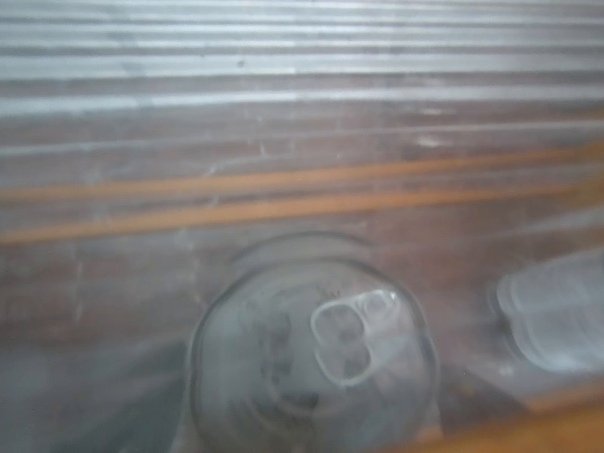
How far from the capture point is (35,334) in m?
0.16

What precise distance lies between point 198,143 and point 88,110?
114 mm

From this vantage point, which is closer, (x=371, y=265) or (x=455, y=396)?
(x=455, y=396)

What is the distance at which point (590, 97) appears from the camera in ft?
1.03

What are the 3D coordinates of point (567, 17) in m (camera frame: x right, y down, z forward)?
(0.373, -0.274, 0.346)

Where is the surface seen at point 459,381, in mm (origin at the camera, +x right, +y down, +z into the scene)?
(49, 45, 78)

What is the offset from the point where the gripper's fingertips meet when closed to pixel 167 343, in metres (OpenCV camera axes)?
(-0.087, 0.019, 0.067)

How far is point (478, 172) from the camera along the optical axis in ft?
0.79

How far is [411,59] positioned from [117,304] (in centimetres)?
39.5

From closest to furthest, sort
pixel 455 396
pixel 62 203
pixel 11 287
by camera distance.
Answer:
pixel 455 396
pixel 11 287
pixel 62 203

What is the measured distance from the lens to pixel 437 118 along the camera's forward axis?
10.84 inches

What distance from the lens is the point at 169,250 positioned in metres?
0.19

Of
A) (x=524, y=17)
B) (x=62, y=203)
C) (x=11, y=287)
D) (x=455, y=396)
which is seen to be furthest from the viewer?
(x=524, y=17)

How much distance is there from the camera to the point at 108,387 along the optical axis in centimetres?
15.1

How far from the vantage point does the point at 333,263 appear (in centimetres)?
19.2

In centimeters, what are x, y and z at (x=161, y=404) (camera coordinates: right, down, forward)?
(-4.6, 5.4, 8.4)

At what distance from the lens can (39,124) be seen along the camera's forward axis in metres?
0.24

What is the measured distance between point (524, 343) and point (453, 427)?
0.14 meters

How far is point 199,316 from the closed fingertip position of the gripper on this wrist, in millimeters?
103

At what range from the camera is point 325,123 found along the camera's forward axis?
26.1 centimetres

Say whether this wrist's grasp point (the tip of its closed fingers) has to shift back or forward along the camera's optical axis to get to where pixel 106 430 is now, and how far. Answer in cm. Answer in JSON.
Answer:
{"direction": "back", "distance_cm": 3.2}

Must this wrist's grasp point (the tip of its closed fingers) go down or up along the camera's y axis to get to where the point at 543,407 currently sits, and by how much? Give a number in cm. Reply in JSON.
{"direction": "down", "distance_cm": 5.7}

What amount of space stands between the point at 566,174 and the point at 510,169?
0.06 m

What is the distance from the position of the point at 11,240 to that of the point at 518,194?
1.358 feet

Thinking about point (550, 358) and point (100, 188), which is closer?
point (550, 358)

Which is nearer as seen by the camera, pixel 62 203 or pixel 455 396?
pixel 455 396

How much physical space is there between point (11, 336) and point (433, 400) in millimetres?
263
